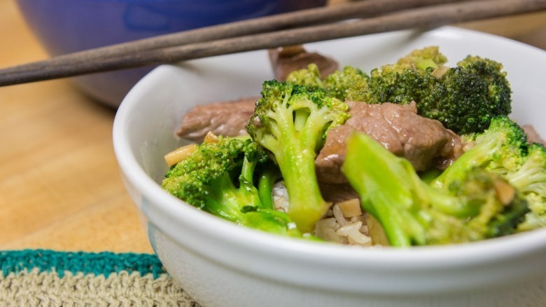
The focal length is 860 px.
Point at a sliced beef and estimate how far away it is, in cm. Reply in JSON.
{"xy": [391, 136], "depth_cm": 29.5}
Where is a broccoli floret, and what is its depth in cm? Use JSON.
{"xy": [427, 202], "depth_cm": 26.9}
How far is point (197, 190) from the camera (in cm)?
30.3
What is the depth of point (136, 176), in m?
0.287
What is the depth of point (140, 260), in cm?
35.6
